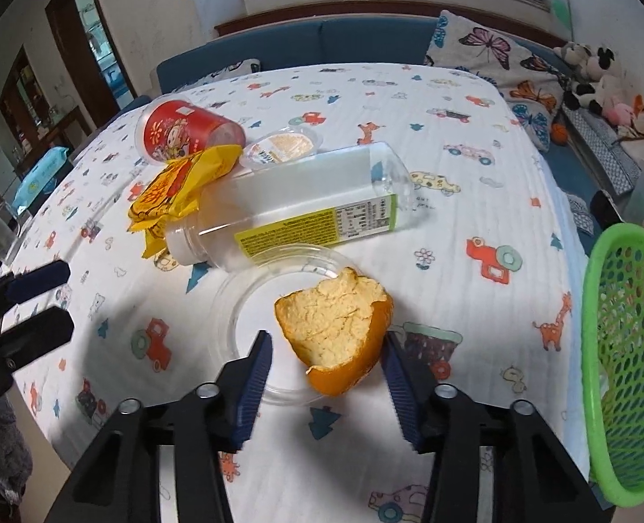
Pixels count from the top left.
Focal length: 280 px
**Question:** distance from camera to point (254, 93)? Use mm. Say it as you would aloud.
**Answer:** three hundred ninety-five millimetres

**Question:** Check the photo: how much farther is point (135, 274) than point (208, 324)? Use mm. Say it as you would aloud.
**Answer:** thirty-seven millimetres

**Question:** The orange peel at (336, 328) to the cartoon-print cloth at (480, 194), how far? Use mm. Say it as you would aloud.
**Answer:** one hundred seventy-one millimetres

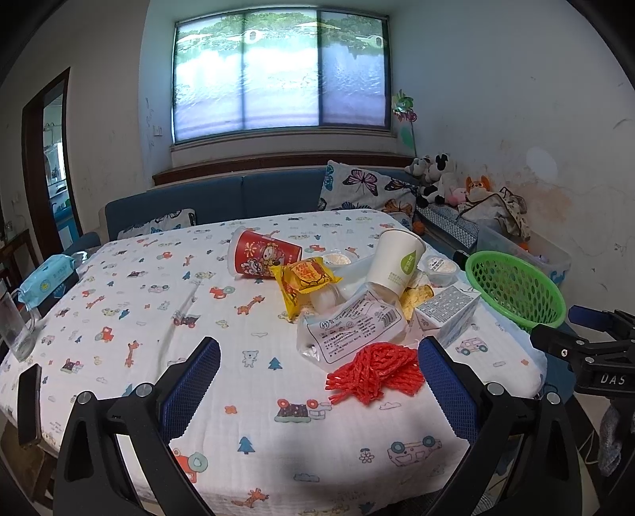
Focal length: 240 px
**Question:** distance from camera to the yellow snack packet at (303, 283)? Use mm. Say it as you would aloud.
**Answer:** three hundred fourteen millimetres

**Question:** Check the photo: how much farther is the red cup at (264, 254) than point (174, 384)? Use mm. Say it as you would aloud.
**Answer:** three hundred twenty-five millimetres

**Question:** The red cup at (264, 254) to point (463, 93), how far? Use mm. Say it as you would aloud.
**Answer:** one thousand five hundred ninety-two millimetres

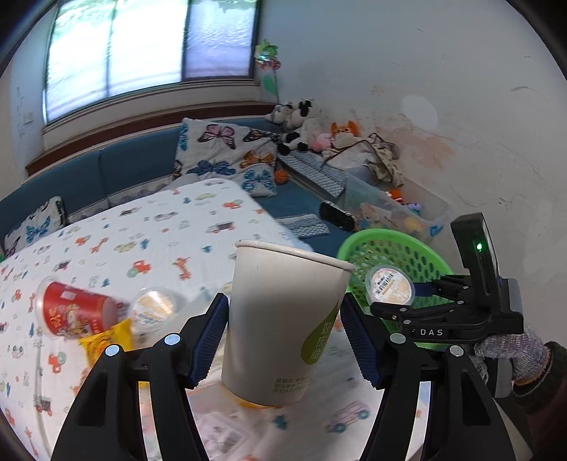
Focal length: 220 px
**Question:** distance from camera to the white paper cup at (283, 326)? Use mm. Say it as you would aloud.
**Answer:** eighty-nine millimetres

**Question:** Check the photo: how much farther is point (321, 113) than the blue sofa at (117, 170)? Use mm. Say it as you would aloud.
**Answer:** two hundred ninety-nine millimetres

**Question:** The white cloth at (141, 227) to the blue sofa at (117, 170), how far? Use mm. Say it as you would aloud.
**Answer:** eight hundred seventy-eight millimetres

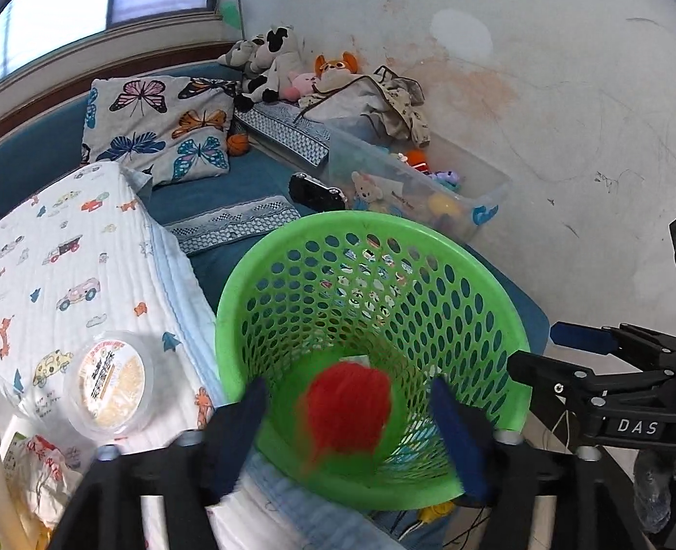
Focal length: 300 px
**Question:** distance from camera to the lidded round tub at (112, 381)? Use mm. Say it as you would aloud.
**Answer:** one hundred twenty-nine millimetres

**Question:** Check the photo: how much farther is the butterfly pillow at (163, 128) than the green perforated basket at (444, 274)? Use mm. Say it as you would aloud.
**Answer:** five hundred six millimetres

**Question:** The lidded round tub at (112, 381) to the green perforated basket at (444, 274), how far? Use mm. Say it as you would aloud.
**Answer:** three hundred twenty millimetres

